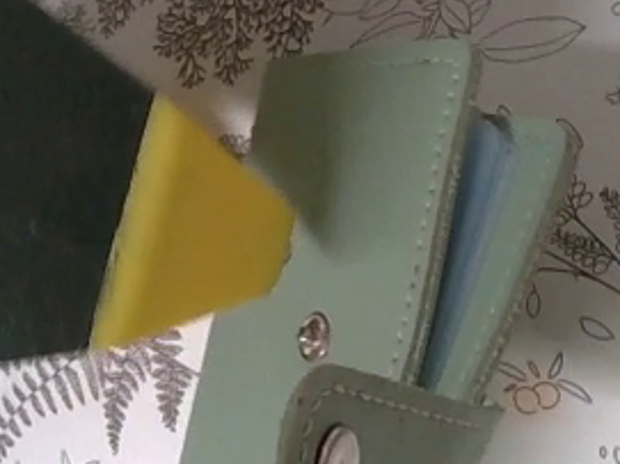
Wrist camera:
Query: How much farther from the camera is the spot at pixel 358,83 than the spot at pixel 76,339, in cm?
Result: 4 centimeters farther.
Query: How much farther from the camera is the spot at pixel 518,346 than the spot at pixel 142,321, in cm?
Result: 5 centimeters farther.
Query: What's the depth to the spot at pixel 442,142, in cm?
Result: 14 centimeters.
